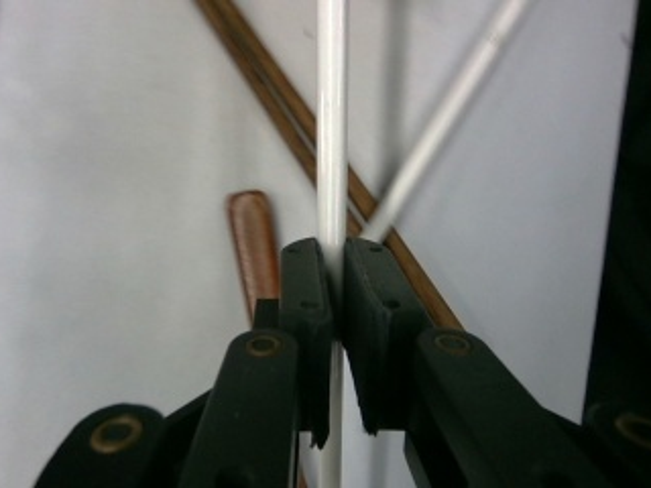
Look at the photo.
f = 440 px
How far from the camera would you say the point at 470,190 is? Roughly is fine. 161 millimetres
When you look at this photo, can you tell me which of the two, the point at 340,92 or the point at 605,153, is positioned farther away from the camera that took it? The point at 605,153
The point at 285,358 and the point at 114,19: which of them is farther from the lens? The point at 114,19
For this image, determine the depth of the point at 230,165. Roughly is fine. 165 millimetres
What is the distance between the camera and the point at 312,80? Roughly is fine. 164 millimetres
